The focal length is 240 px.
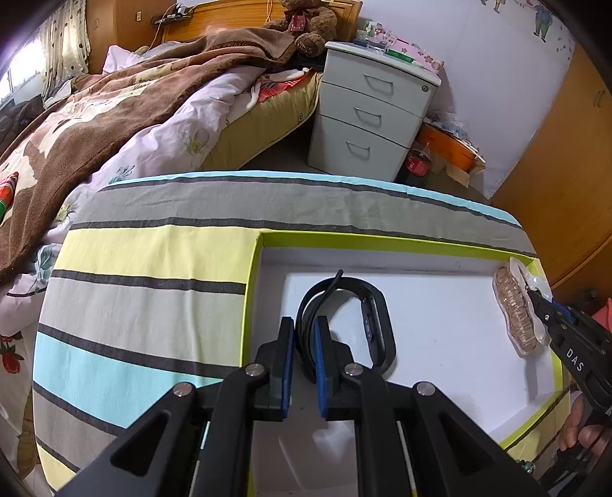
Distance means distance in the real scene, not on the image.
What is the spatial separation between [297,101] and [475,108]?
2.975ft

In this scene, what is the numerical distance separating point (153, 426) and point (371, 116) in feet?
2.98

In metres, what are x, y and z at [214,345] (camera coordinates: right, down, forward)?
(-0.050, 0.046, 0.121)

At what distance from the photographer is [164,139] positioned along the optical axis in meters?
0.31

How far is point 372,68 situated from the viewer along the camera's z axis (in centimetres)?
54.2

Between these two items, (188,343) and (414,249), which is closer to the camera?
(188,343)

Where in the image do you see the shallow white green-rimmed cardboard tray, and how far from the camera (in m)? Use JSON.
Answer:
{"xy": [451, 249], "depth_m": 0.146}

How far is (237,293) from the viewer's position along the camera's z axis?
0.14 meters

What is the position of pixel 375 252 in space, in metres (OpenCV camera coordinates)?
(0.047, -0.007, 0.145)

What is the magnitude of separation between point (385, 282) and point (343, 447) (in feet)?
0.36

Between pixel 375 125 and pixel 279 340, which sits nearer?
pixel 279 340

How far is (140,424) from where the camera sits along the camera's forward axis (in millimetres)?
44

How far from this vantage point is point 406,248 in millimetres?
143

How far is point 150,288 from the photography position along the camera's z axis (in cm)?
13.1

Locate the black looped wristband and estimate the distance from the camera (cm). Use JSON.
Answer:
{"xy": [344, 325], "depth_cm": 13.7}

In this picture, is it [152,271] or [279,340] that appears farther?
[152,271]

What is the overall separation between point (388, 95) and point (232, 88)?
0.50m

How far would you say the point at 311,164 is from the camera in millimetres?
975

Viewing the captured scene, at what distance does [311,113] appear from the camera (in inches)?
29.33
